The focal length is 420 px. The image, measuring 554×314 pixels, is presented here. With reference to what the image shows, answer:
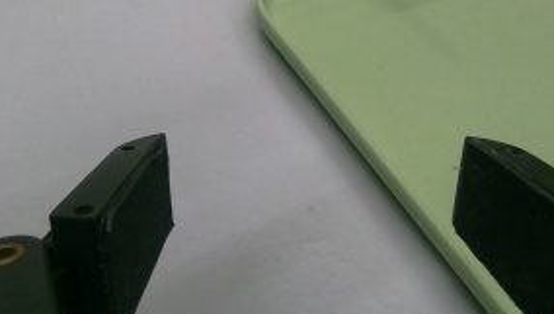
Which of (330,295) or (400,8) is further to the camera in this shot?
(400,8)

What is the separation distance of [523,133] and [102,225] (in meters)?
0.188

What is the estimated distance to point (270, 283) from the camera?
145mm

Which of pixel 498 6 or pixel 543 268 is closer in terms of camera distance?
pixel 543 268

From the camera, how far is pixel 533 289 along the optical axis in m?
0.077

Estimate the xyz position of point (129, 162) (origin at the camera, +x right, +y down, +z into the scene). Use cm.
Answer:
(-2.9, 0.1, 8.4)

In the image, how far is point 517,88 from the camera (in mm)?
207

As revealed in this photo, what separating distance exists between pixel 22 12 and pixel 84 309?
173mm

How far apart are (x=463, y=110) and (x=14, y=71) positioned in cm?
19.4

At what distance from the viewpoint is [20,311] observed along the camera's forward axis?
0.054 metres

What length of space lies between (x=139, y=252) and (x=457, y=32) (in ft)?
0.674

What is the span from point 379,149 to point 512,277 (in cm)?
8.9

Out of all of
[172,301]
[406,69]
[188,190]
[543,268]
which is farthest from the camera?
[406,69]

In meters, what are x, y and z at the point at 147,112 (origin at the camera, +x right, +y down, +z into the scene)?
(-0.053, -0.018, 0.173)

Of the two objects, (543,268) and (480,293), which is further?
(480,293)

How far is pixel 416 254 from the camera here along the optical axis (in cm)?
16.0

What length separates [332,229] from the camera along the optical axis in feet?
0.525

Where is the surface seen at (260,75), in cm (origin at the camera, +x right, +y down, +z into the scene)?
(-0.8, -3.7, 19.2)

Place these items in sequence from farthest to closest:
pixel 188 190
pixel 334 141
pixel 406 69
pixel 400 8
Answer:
pixel 400 8 > pixel 406 69 > pixel 334 141 > pixel 188 190

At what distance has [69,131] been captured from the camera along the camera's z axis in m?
0.162

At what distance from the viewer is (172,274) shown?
0.140 m

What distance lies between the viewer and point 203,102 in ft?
0.589

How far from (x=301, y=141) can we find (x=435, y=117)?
0.201ft
